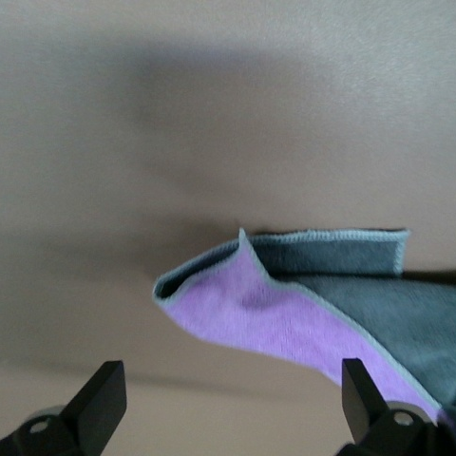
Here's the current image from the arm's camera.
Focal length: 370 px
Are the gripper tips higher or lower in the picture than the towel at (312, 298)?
lower
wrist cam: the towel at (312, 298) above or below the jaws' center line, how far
1.4 centimeters up
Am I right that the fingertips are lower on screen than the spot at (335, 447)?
no
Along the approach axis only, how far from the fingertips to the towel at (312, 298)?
5.1 centimeters
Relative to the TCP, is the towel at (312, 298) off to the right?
yes
